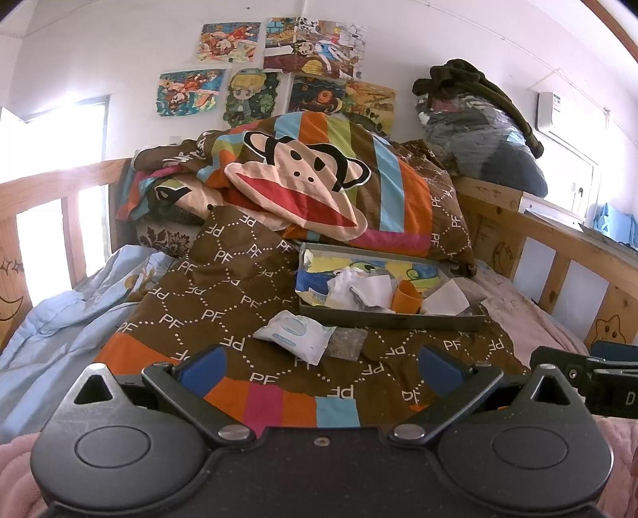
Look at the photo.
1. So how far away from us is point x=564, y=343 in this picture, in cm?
That's 46.6 cm.
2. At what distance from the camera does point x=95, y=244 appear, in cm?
Point x=95, y=244 sits about 53.1 cm away.
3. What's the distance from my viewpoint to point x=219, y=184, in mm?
I'd estimate 646 mm.
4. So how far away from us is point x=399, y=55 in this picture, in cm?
The depth is 131.8 cm.
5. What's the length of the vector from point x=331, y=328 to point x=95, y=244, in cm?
Best guess: 56.9 cm.
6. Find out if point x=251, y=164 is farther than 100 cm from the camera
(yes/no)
No
